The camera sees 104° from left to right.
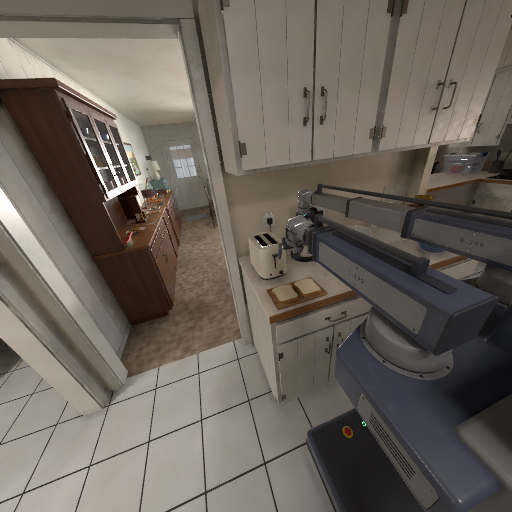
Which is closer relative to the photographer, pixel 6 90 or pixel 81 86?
pixel 6 90

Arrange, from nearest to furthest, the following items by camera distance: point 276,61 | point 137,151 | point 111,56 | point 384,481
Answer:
point 276,61 → point 384,481 → point 111,56 → point 137,151

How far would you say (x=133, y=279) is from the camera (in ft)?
6.379

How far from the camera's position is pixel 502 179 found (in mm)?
2429

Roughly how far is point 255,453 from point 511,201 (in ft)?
12.374

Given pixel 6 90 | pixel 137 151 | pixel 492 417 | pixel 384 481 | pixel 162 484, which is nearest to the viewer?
pixel 492 417

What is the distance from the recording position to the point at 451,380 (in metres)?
0.323

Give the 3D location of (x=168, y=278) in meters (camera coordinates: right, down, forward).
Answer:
(-1.027, 0.264, 2.317)

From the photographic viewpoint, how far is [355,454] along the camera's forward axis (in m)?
0.912

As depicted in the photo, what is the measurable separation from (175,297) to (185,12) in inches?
94.68

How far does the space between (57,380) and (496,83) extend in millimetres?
5253

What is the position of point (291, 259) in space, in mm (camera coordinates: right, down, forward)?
(231, 23, 1285)

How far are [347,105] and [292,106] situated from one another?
25.9 centimetres

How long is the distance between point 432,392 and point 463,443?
0.061 meters

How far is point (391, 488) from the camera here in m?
0.813

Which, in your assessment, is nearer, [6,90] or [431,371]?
[431,371]

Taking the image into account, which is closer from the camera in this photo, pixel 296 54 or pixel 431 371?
pixel 431 371

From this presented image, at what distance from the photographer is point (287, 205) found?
1339 millimetres

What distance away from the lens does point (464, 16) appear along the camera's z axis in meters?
0.834

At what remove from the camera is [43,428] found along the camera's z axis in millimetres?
1376

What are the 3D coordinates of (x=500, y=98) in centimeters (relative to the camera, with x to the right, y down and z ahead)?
(301.7, -194.4, 243.6)

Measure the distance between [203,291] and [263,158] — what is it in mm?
2064

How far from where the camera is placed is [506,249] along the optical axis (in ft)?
1.410
